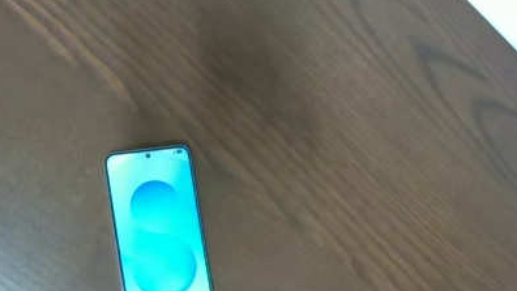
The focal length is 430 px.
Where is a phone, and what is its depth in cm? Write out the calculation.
Location: (154, 204)
Edges: (118, 246), (203, 233)
Span in the image = sqrt((203 - 118)**2 + (246 - 233)**2) = 86 px
Physical span ~ 6.8 cm
Distance from the camera = focal length * physical span / span in the image = 430 * 6.8 / 86 = 34.0 cm
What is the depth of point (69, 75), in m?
0.334
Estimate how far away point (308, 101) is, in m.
0.404
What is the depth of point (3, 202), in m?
0.310
